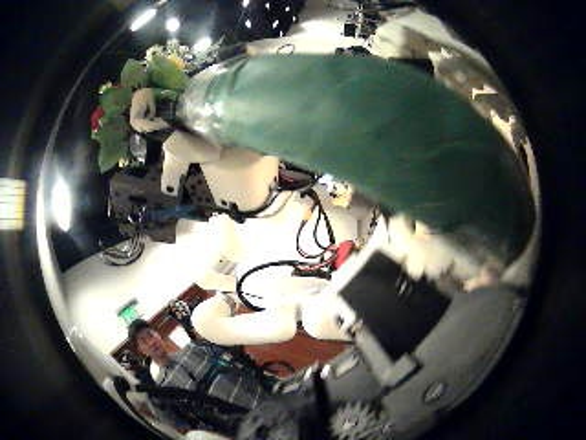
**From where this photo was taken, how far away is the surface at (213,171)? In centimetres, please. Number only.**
8.5

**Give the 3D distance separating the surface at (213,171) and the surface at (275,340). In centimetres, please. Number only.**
38.7

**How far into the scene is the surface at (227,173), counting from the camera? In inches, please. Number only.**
3.3

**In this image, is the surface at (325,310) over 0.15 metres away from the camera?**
Yes

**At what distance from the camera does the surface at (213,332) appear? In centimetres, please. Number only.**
25.3

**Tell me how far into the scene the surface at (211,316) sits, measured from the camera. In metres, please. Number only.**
0.279

